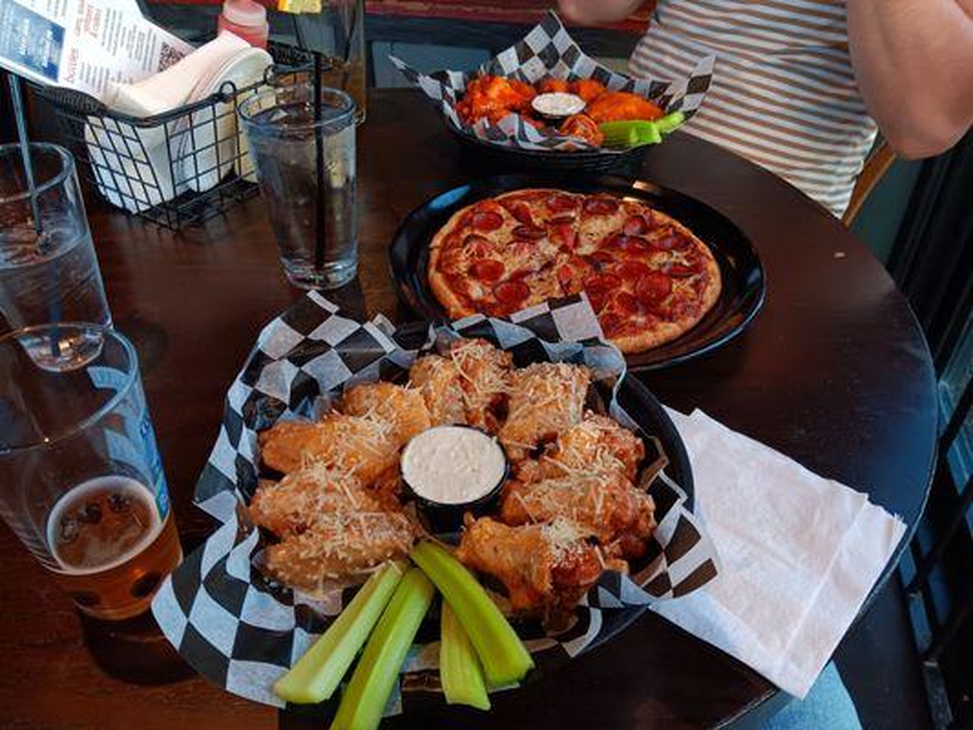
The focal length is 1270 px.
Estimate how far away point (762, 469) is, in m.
0.83
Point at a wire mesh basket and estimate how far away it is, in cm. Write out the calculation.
Location: (170, 148)
Edges: (83, 166), (313, 68)
Size in the image = sqrt((313 - 83)**2 + (166 - 68)**2) = 250 px
True size ~ 20.7 cm
Depth = focal length * true size / size in the image = 1270 * 20.7 / 250 = 105.2 cm
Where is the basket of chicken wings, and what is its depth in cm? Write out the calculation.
Location: (428, 513)
Edges: (165, 584), (680, 442)
Size in the image = sqrt((680 - 165)**2 + (584 - 442)**2) = 534 px
True size ~ 30.5 cm
Depth = focal length * true size / size in the image = 1270 * 30.5 / 534 = 72.5 cm
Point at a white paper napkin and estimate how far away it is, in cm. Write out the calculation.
Location: (778, 557)
Edges: (705, 415), (811, 685)
Size in the image = sqrt((811 - 705)**2 + (685 - 415)**2) = 290 px
True size ~ 17.6 cm
Depth = focal length * true size / size in the image = 1270 * 17.6 / 290 = 77.1 cm
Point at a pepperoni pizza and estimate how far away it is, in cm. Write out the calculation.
Location: (574, 261)
Edges: (431, 243), (720, 283)
Size in the image = sqrt((720 - 431)**2 + (283 - 243)**2) = 292 px
True size ~ 23.7 cm
Depth = focal length * true size / size in the image = 1270 * 23.7 / 292 = 103.1 cm
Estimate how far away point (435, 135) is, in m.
1.25
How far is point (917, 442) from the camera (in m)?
0.85
